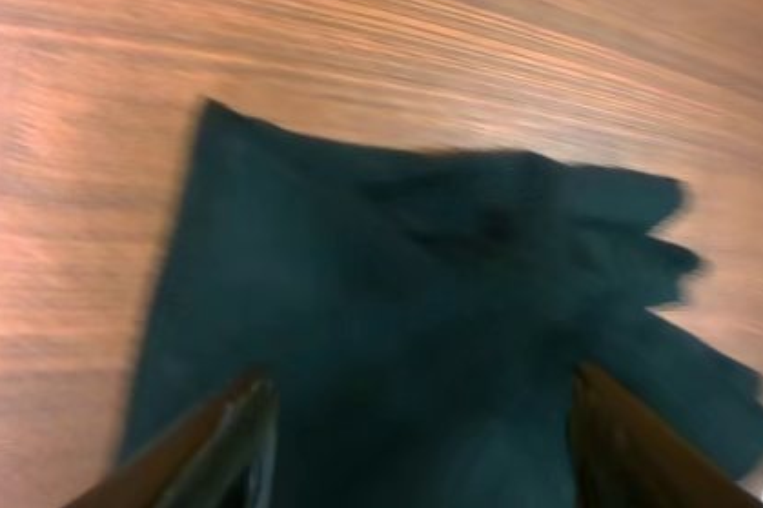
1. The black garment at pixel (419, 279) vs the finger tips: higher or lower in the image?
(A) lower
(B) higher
(B)
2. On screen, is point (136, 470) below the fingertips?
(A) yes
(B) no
(A)
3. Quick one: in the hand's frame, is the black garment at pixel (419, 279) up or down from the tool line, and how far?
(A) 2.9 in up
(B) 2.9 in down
(B)
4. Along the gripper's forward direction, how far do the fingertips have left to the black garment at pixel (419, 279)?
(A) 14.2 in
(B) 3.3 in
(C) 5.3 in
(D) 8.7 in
(C)
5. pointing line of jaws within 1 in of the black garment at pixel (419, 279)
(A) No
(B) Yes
(A)
